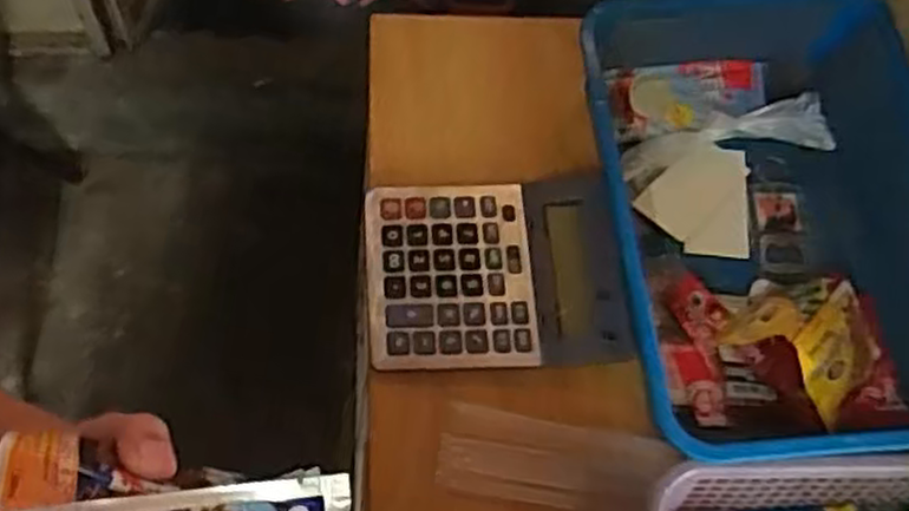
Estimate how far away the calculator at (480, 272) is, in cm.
65.7
